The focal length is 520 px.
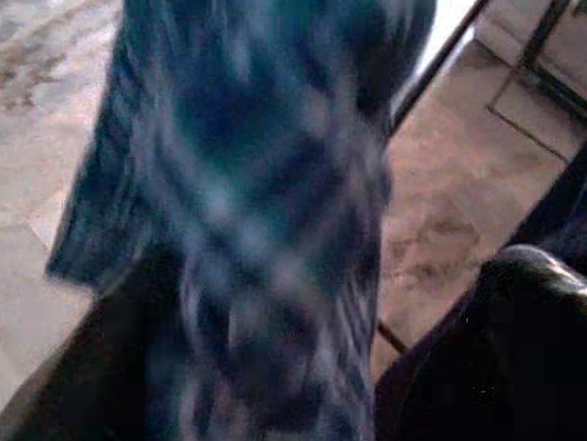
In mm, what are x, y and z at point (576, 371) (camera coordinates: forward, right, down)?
(68, 38, 20)

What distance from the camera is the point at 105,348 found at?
69mm

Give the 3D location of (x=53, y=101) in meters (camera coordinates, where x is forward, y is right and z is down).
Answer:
(0.962, -0.435, -0.215)

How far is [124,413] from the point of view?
6.7 cm

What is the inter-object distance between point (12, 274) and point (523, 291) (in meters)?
0.859

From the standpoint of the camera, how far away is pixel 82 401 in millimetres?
62

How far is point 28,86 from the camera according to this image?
38.16 inches

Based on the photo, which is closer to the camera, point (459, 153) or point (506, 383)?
point (506, 383)

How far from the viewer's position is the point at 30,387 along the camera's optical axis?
6.5cm

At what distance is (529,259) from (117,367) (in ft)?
0.212

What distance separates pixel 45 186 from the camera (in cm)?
88.0

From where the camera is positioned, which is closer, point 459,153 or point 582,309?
point 582,309

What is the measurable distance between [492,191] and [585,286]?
41.22 inches

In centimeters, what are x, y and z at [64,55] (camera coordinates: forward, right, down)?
(102.1, -43.9, -31.6)

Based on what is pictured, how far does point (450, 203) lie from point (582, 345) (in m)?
0.984

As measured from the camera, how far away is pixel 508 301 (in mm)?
84

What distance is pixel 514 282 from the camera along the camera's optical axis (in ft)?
0.273

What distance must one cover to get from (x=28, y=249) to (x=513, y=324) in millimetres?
868

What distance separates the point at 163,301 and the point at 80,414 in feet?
0.062

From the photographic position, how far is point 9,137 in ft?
2.989

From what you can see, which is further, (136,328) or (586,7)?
(586,7)
